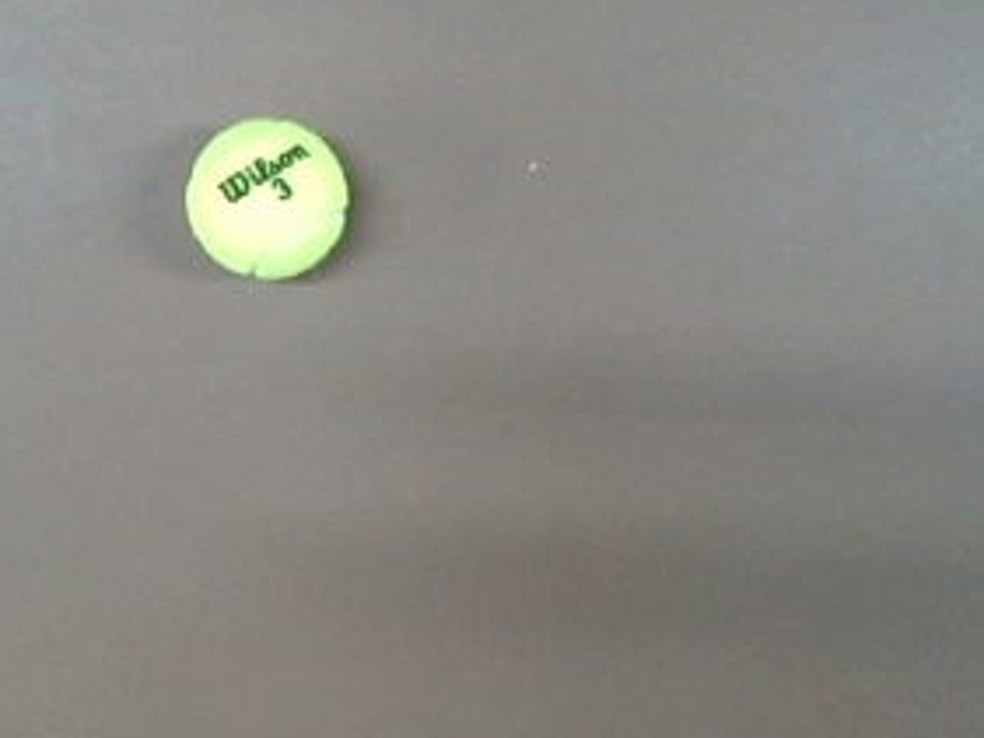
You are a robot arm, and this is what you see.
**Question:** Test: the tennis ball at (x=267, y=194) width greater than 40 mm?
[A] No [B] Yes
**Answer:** B

